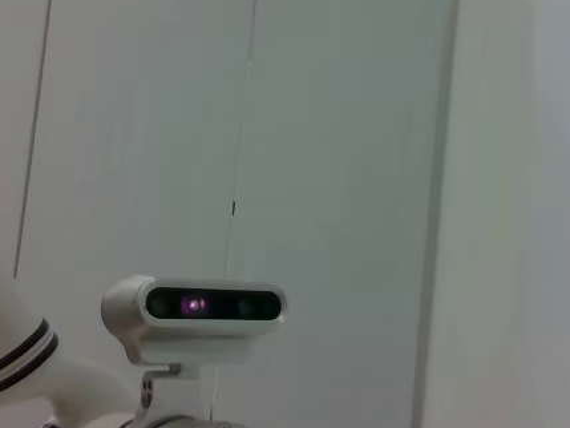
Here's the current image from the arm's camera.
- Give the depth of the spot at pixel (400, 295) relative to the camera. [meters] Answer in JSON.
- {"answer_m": 1.32}
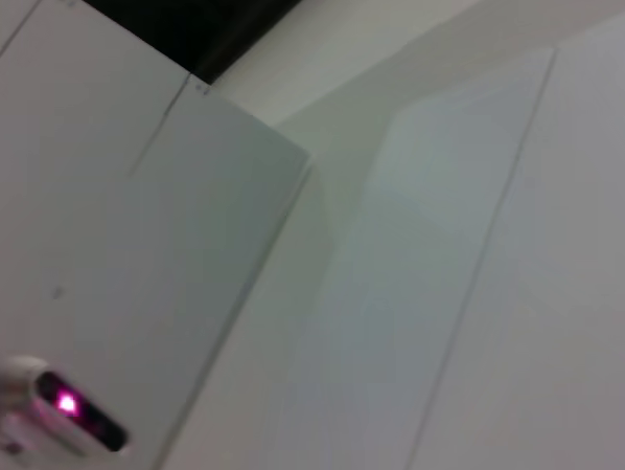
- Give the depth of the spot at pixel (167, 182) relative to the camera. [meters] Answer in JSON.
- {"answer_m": 1.36}
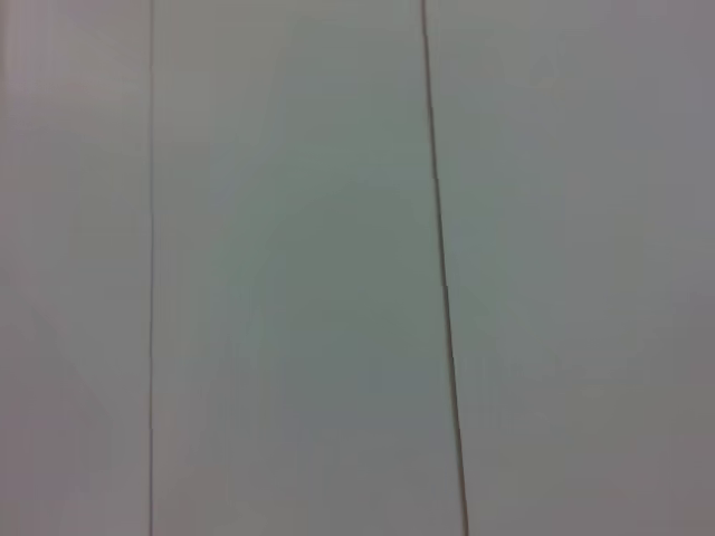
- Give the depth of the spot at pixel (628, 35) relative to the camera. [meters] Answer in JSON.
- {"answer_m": 0.40}
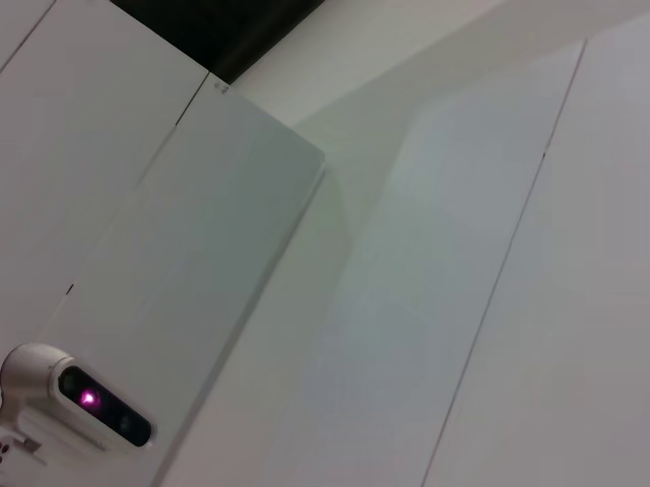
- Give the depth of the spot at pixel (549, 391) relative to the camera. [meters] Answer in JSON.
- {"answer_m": 0.58}
